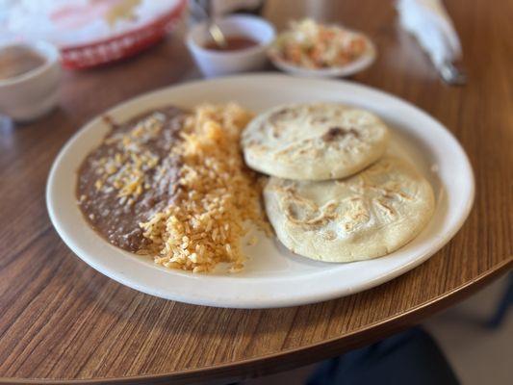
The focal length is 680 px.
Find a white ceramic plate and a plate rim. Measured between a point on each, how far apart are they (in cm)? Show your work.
White ceramic plate: pixel (269, 253), depth ≈ 51.5 cm
Plate rim: pixel (268, 300), depth ≈ 46.1 cm
Gap across the image ≈ 2.7 cm
Depth gap = 51.5 − 46.1 = 5.4 cm
Distance = √(gap across the image² + depth gap²) = √(2.7² + 5.4²) = 6.0 cm
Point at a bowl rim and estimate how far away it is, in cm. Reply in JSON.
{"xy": [237, 52], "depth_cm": 68.6}
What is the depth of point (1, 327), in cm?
47.2
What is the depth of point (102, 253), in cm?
49.6
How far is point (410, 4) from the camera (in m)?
0.75
